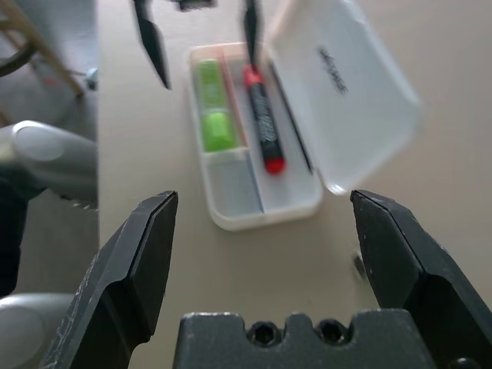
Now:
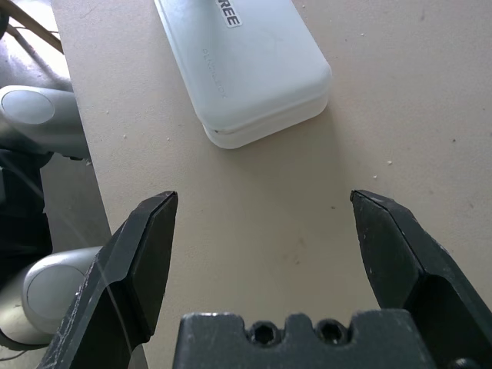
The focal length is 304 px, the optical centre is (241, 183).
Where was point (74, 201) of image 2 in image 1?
[40, 235]
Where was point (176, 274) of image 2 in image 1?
[155, 342]
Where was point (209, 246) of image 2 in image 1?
hidden
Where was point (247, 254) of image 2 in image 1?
hidden
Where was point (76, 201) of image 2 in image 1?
[42, 235]
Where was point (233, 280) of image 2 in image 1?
hidden
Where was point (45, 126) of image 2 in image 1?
[49, 163]
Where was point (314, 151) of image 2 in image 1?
[301, 246]
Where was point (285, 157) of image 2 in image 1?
[276, 247]
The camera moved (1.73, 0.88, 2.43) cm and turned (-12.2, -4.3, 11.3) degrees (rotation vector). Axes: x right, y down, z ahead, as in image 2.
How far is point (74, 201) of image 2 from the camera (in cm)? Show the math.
Same point in image 1: (40, 235)
Lens distortion: small
Without the rotation = (40, 235) rotated by (12.2, 4.3, -11.3) degrees = (83, 203)
Disparity in x = 83 - 74 = 9 px, too small to triangulate
Estimated depth ≈ 110.0 cm
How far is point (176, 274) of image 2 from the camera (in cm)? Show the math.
Same point in image 1: (155, 342)
Lens distortion: small
Without the rotation = (155, 342) rotated by (12.2, 4.3, -11.3) degrees = (209, 275)
Disparity in x = 209 - 176 = 33 px
Pixels from centre = 209 - 241 = -32 px
Depth = (focal length × move right - pixels from centre × move ahead) / disparity = (304 × 1.73 - (-32) × 2.43) / 33 = (525.92 - (-77.76)) / 33 = 603.68 / 33 = 18.3 cm
